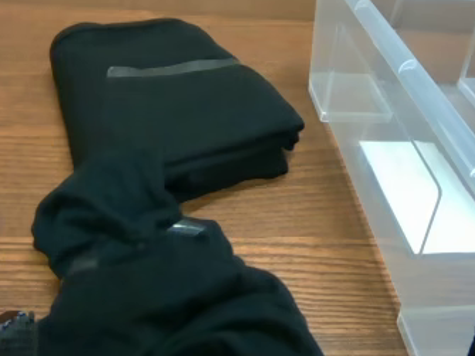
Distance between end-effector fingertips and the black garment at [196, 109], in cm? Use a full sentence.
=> The gap from the gripper tips to the black garment at [196, 109] is around 25.6 cm.
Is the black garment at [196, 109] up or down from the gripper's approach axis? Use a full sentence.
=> In the end effector's frame, pointing straight at the black garment at [196, 109] requires the gripper to move down.
